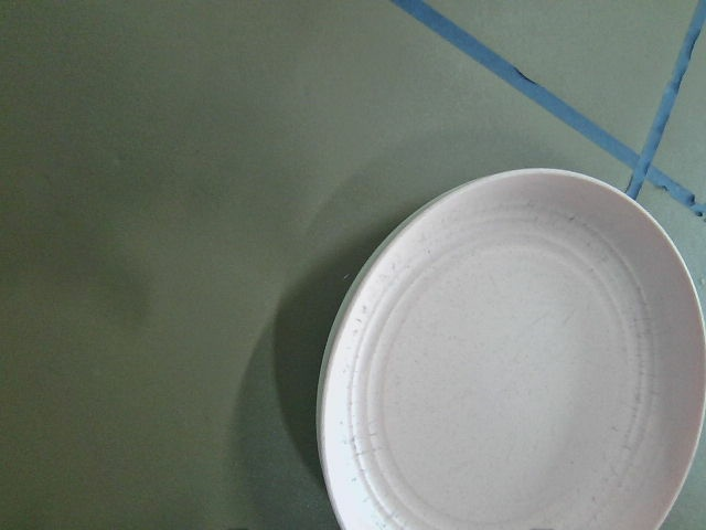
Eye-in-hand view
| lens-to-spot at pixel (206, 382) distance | 0.237 m |
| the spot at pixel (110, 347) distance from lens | 0.224 m |
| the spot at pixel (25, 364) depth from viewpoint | 0.214 m |
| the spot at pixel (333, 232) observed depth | 0.252 m |
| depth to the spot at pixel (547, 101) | 0.287 m |
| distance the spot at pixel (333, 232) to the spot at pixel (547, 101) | 0.145 m |
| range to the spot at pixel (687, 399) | 0.297 m |
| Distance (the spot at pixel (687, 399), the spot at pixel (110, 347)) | 0.311 m |
